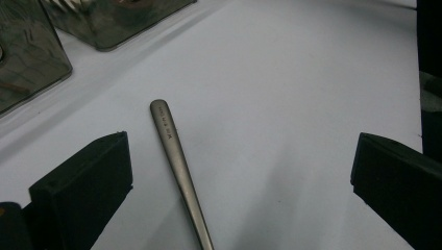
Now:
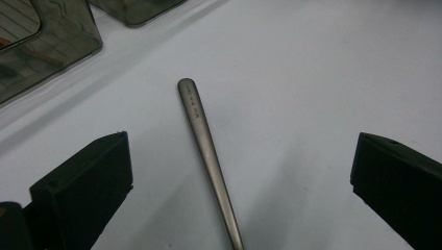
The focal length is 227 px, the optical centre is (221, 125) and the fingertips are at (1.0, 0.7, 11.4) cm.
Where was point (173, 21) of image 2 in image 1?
[145, 43]
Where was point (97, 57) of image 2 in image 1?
[67, 83]
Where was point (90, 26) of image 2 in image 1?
[58, 52]
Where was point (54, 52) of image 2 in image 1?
[20, 80]
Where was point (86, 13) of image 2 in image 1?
[53, 39]
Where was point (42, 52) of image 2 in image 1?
[6, 81]
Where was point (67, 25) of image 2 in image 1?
[33, 52]
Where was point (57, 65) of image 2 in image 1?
[24, 92]
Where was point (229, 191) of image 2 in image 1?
[203, 210]
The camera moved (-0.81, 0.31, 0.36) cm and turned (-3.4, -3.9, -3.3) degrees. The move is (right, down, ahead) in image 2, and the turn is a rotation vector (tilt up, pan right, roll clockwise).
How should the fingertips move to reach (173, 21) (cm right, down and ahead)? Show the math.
In image 1: (145, 43)
Lens distortion: small
Without the rotation = (145, 43) rotated by (3.4, 3.9, 3.3) degrees = (165, 25)
Disparity in x = 165 - 173 = -8 px, too small to triangulate
Depth by eye ≈ 21.0 cm
Right of the camera = (x - centre x) · depth / focal length = (173 - 221) · 21.0 / 227 = -4.4 cm
Down from the camera = (y - centre y) · depth / focal length = (21 - 125) · 21.0 / 227 = -9.6 cm
Offset = (right, down, depth) - fingertips = (-4.4, -9.6, 21.0) - (1.0, 0.7, 11.4) = (-5.4, -10.3, 9.6) cm
If I closed now, would that point be between the fingertips? no
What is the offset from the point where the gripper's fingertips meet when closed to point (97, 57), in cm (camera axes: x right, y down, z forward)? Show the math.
In image 1: (67, 83)
Lens distortion: small
Without the rotation = (67, 83) rotated by (3.4, 3.9, 3.3) degrees = (90, 63)
Disparity in x = 90 - 97 = -7 px, too small to triangulate
Depth by eye ≈ 17.4 cm
Right of the camera = (x - centre x) · depth / focal length = (97 - 221) · 17.4 / 227 = -9.5 cm
Down from the camera = (y - centre y) · depth / focal length = (57 - 125) · 17.4 / 227 = -5.2 cm
Offset = (right, down, depth) - fingertips = (-9.5, -5.2, 17.4) - (1.0, 0.7, 11.4) = (-10.5, -5.9, 6.0) cm
If I closed now, would that point be between the fingertips? no
